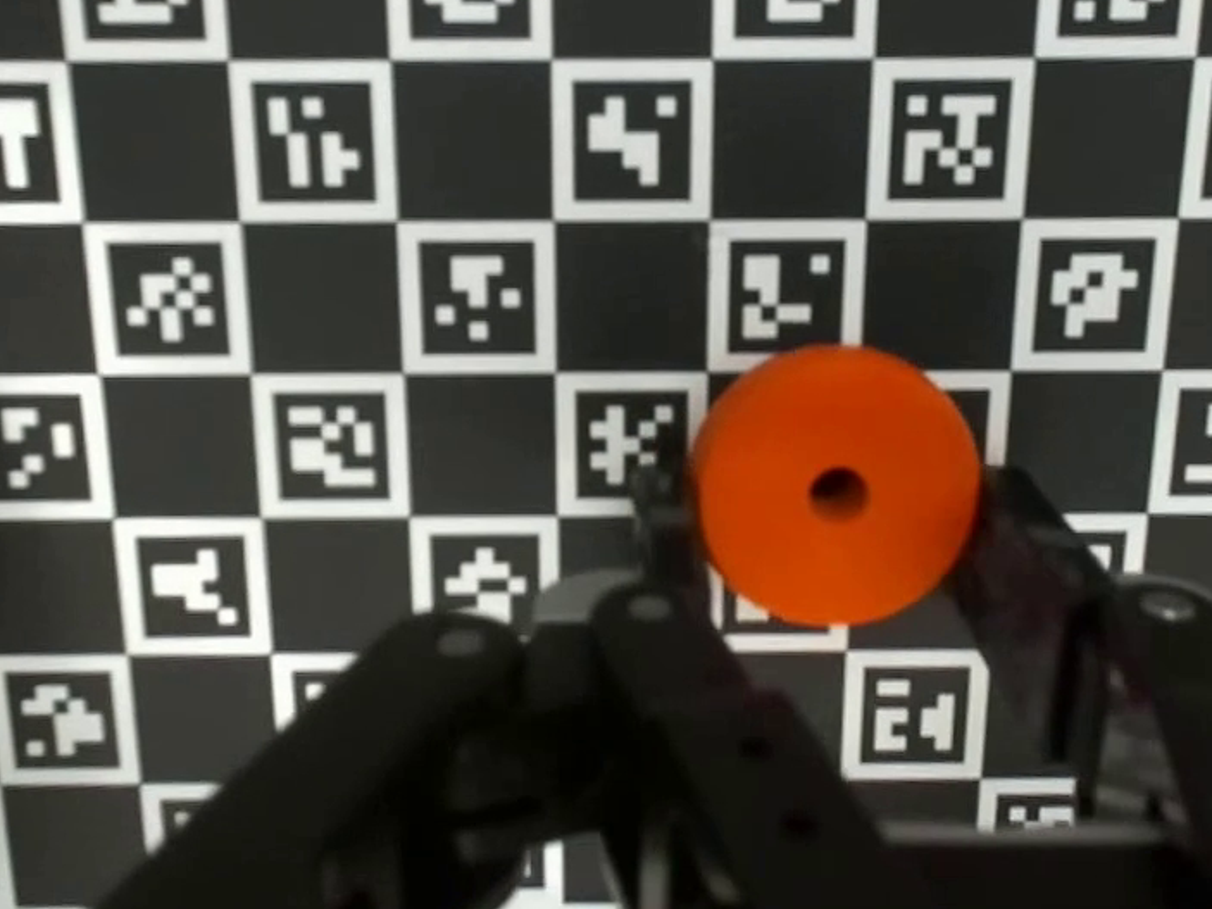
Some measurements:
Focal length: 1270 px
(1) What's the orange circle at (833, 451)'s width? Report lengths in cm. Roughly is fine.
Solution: Around 4 cm.
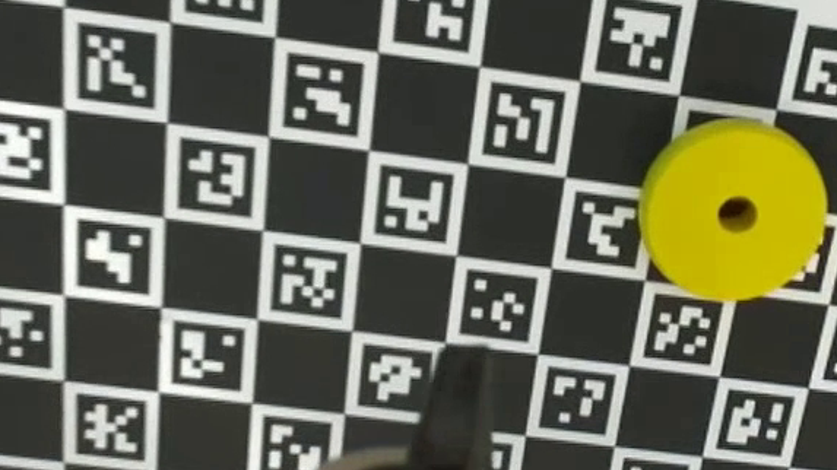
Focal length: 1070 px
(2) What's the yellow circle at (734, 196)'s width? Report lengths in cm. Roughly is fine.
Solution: Around 4 cm.
